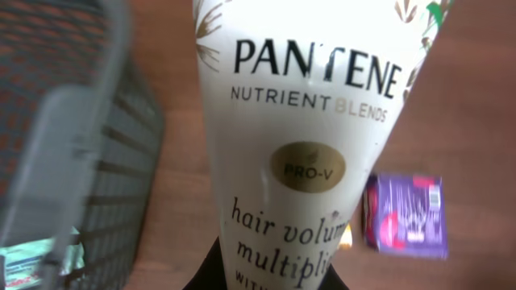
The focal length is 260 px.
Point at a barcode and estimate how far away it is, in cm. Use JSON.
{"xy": [434, 192], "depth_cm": 44.3}
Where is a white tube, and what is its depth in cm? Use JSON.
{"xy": [310, 63], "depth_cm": 4.9}
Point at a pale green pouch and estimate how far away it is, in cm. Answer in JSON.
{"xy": [24, 254], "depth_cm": 40.2}
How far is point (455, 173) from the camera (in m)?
0.509
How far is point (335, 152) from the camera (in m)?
0.052
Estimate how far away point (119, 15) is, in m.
0.235
